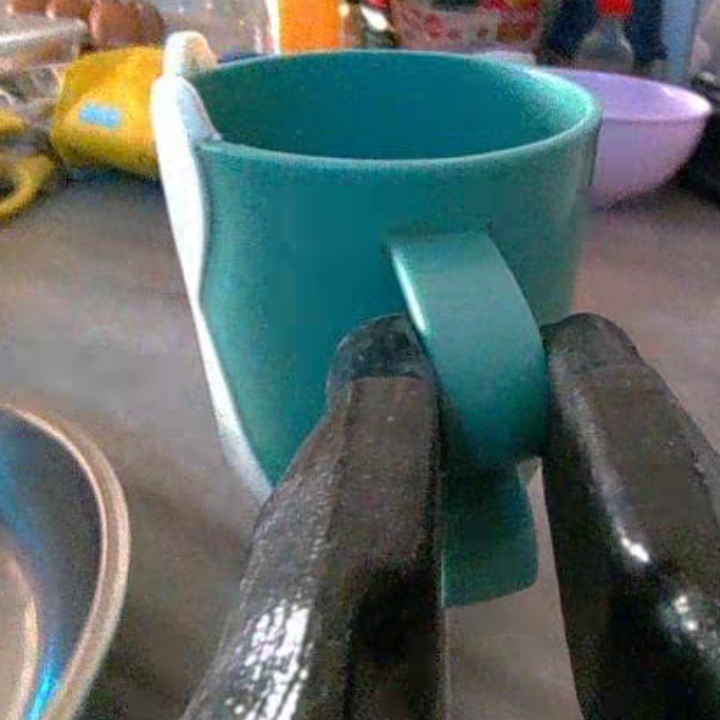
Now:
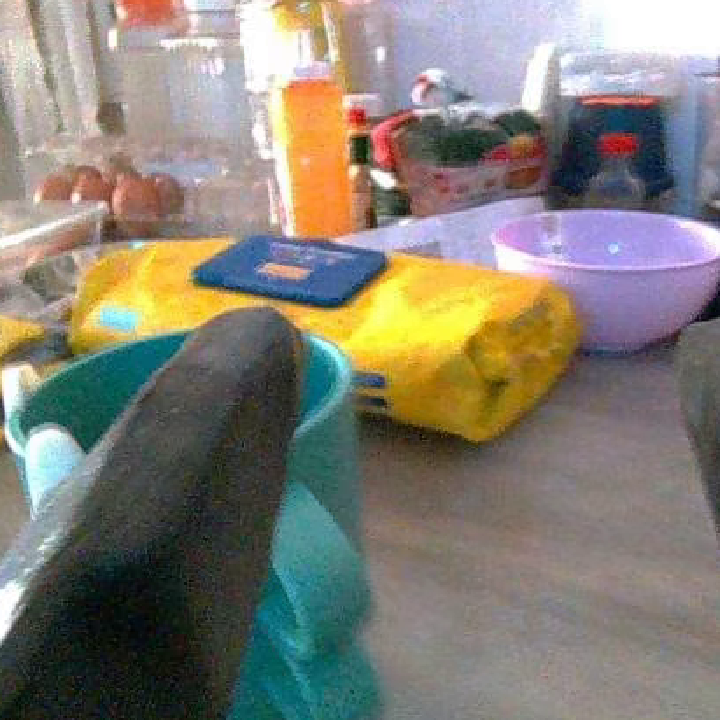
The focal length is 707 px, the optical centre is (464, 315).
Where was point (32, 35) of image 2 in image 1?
out of view
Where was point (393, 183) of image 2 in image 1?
[385, 24]
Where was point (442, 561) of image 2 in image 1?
hidden
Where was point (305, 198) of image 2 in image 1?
[294, 27]
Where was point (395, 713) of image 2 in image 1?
hidden
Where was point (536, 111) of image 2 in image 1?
out of view
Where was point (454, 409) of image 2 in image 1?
hidden
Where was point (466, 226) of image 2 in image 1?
hidden
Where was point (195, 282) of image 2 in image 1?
hidden
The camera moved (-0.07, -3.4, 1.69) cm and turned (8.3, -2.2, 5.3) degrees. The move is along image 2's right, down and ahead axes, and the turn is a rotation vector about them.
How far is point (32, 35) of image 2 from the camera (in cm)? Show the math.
Match in image 1: out of view, so can't triangulate
Depth by eye ≈ 85.9 cm
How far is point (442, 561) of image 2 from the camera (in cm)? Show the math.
Match in image 1: hidden, so can't triangulate
Depth by eye ≈ 25.0 cm
